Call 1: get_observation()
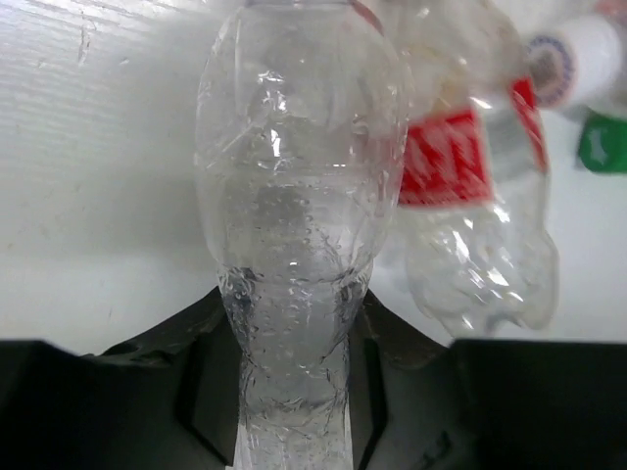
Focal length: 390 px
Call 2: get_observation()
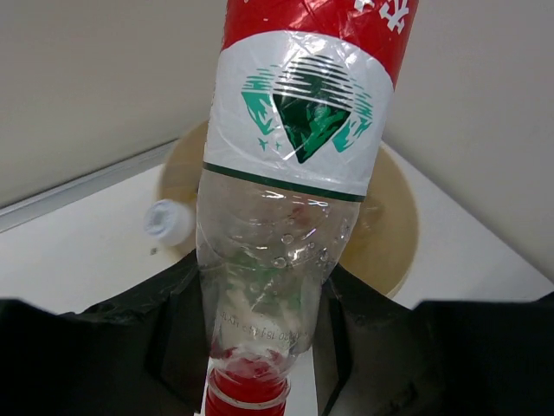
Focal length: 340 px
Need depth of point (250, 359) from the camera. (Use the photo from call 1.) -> approx. 13 centimetres
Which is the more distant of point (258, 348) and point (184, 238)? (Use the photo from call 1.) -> point (184, 238)
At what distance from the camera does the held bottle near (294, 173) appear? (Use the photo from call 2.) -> approx. 9 centimetres
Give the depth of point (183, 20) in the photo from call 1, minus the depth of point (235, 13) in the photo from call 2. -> 4 centimetres
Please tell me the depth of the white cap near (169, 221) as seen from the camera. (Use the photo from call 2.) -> approx. 23 centimetres
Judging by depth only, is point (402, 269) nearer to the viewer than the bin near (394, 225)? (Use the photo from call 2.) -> yes
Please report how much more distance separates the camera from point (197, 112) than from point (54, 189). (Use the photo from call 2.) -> approx. 10 centimetres
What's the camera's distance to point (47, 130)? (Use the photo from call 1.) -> approx. 13 centimetres
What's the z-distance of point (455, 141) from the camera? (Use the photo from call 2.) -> approx. 64 centimetres
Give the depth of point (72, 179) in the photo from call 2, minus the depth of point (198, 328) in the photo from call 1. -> 47 centimetres
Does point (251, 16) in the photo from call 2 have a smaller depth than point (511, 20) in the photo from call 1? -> yes
